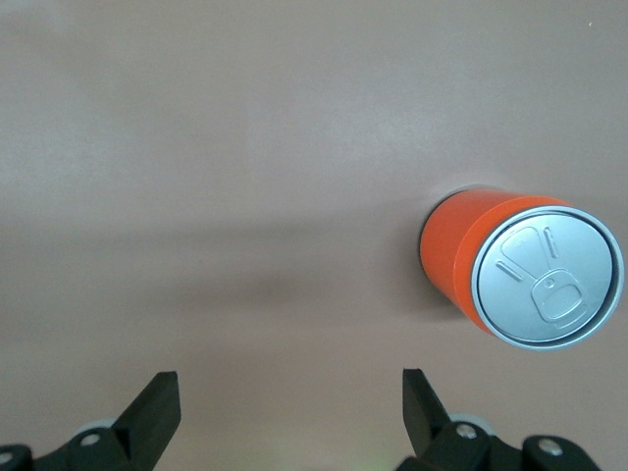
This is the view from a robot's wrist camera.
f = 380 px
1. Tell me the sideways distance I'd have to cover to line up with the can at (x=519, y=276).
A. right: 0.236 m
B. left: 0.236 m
A.
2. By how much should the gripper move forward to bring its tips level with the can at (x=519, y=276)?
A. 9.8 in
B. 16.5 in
A.
